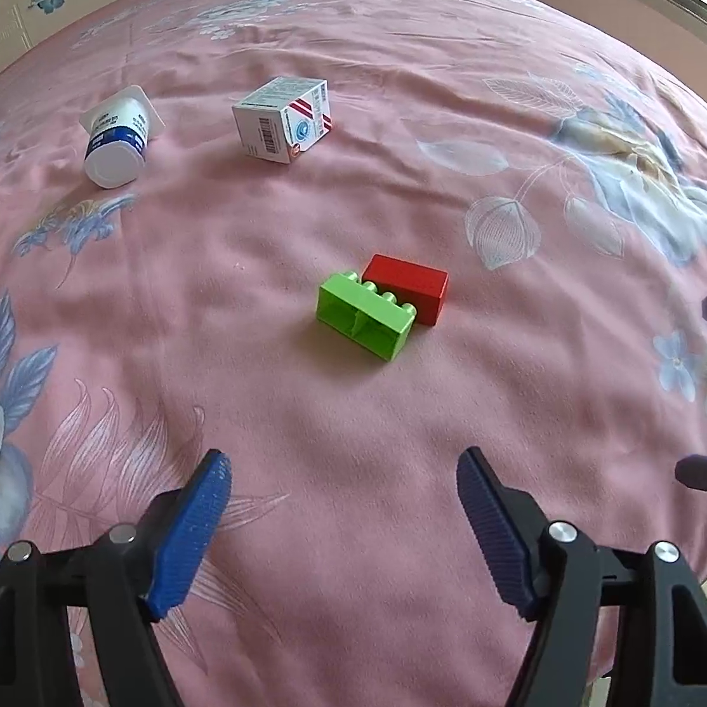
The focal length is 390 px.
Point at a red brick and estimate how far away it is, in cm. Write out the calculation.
Location: (409, 286)
Edge pixels: (364, 280), (445, 300)
Apparent size = sqrt((445 - 364)^2 + (300 - 280)^2) = 83 px
True size ≈ 4.0 cm
Depth = focal length * true size / apparent size = 390 * 4.0 / 83 = 18.8 cm
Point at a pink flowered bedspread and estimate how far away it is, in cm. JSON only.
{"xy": [278, 455], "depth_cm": 16.3}
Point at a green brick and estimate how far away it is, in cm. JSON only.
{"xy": [366, 314], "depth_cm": 17.1}
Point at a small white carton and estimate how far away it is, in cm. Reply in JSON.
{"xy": [284, 120], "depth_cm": 21.1}
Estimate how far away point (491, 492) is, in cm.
9.2
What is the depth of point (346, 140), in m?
0.26
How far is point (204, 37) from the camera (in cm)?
40.1
